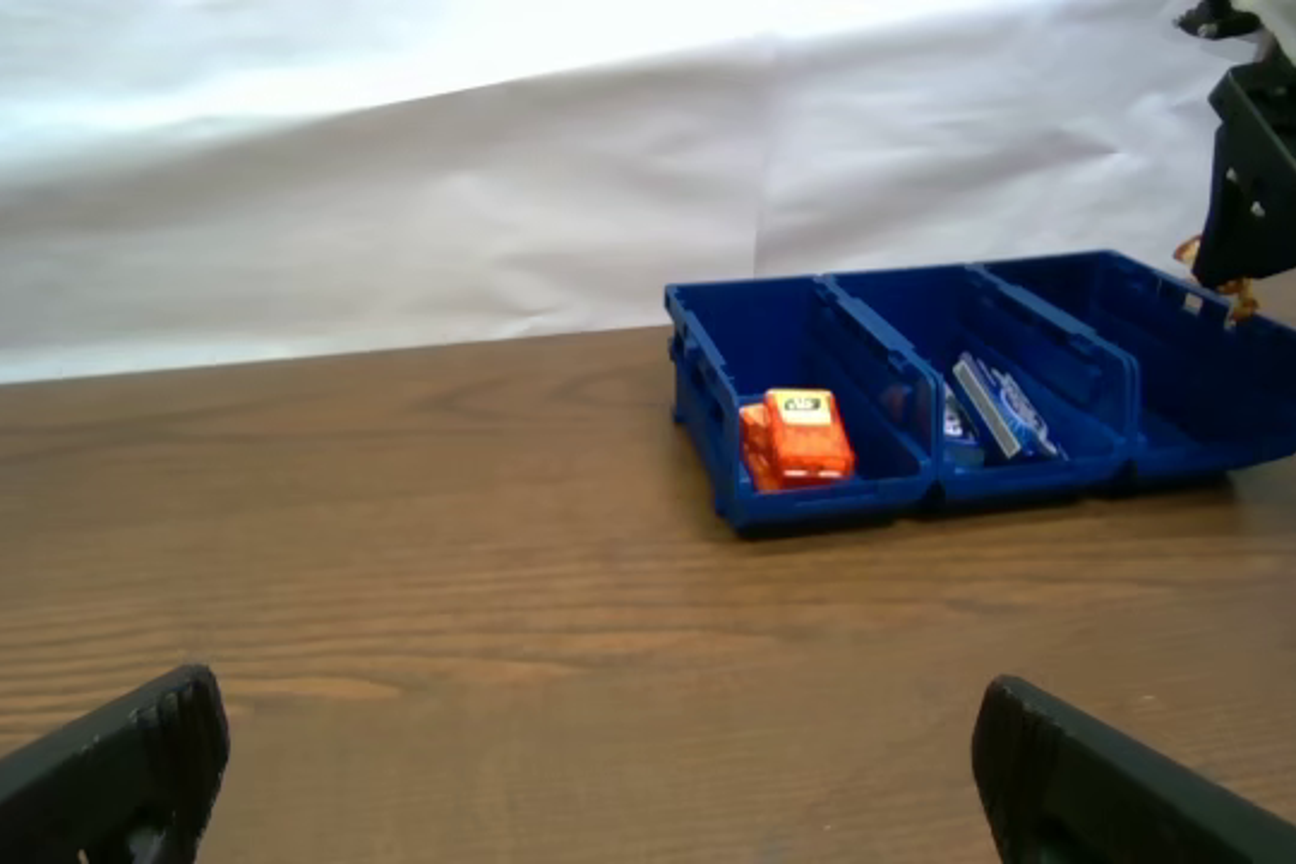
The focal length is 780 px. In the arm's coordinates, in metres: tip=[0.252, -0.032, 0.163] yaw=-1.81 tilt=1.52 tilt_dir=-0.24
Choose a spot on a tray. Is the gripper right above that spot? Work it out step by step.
Tray: at (1033, 483)
Where the gripper would land: below the image
Gap right in the image ≈ 0.204 m
Gap up in the image ≈ 0.269 m
Image right, in the arm's axes = (cos(yaw), sin(yaw)) = (cos(-1.81), sin(-1.81)) = (-0.237, -0.972)
Image up, in the arm's axes = (-sin(yaw), cos(yaw)) = (0.972, -0.237)
Move = gap right × image right + gap up × image up = 0.204 × (-0.237, -0.972) + 0.269 × (0.972, -0.237) = (0.213, -0.262) m
Target = tip + move = (0.252, -0.032) + (0.213, -0.262) = (0.465, -0.294) m
Distance to move = √(0.213² + (-0.262)²) = 0.338 m
Lined up (within 0.02 m)? 0.338 ≥ 0.02, so no
